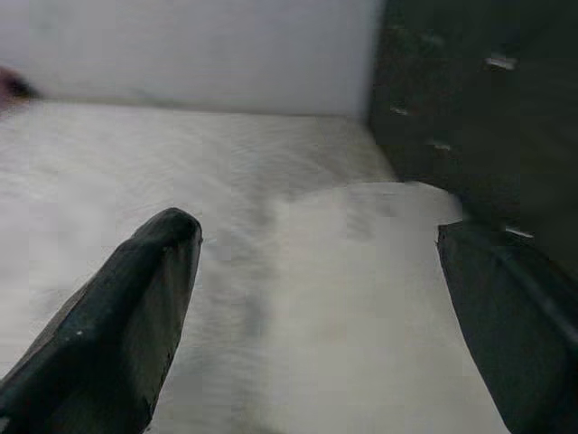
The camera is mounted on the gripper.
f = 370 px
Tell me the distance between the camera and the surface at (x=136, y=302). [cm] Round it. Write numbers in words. Six centimetres
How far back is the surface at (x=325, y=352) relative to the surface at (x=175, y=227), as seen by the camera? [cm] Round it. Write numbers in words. Thirty centimetres
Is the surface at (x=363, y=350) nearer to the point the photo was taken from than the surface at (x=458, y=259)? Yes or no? No
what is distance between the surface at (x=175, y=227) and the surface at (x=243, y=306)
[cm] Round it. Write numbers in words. Fifty-three centimetres
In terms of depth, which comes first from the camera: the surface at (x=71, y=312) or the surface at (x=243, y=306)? The surface at (x=71, y=312)
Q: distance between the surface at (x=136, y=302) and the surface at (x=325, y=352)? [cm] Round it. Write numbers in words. Thirty-six centimetres
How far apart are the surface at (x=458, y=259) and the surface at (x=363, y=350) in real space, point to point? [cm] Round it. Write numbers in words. Thirty centimetres
